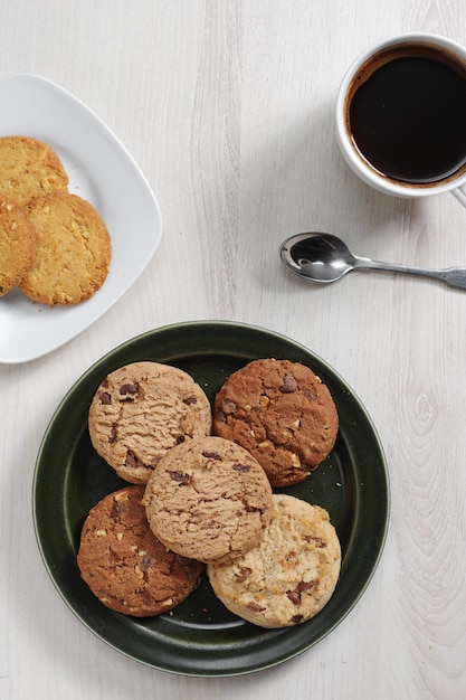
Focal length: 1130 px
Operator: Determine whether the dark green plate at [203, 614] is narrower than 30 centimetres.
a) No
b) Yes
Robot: b
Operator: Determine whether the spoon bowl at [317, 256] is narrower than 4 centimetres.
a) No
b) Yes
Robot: b
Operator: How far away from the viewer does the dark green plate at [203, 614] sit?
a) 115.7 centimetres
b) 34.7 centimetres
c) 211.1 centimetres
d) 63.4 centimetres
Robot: d
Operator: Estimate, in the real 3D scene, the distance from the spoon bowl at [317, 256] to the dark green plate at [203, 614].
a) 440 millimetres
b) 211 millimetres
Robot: b
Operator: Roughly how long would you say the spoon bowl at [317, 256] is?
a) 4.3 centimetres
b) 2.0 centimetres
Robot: a
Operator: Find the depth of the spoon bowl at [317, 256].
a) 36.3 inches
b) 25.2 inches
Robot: b
